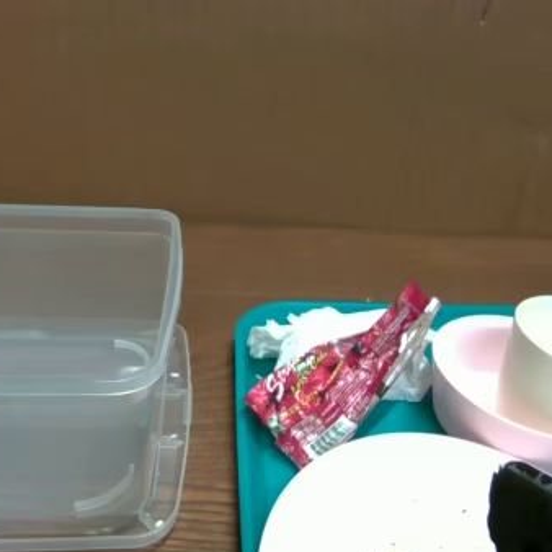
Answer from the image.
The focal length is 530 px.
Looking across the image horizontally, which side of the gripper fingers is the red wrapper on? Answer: right
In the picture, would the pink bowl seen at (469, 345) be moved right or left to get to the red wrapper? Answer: left
